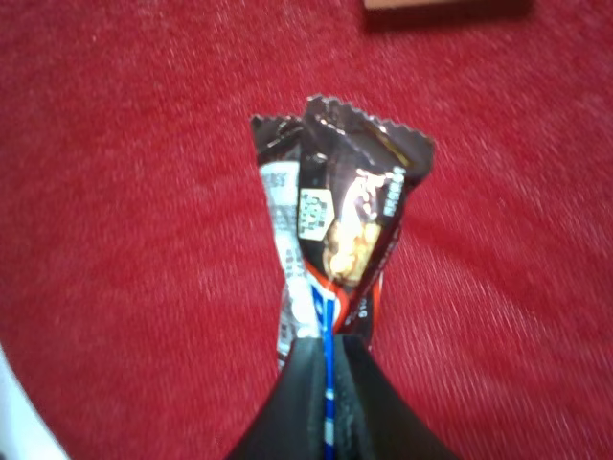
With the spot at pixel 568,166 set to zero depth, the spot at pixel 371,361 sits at -12.2 centimetres.
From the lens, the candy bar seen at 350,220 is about 11.5 centimetres away.
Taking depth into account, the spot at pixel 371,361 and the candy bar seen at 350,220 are 2.8 centimetres apart.
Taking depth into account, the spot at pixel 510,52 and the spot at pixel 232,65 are 10.9 centimetres apart.
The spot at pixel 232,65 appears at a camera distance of 23.9 centimetres.
